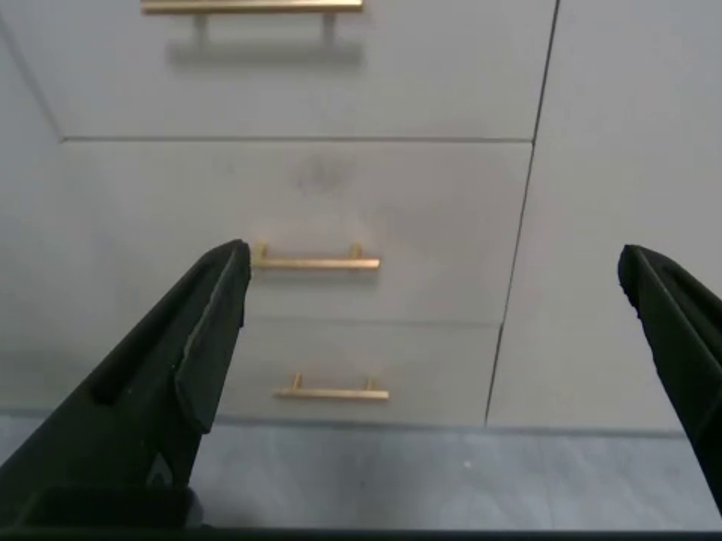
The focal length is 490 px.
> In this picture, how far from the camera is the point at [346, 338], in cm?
Maybe 59.8 cm.
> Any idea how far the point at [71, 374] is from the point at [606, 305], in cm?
Close to 74.0 cm.
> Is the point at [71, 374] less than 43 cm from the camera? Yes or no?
No.
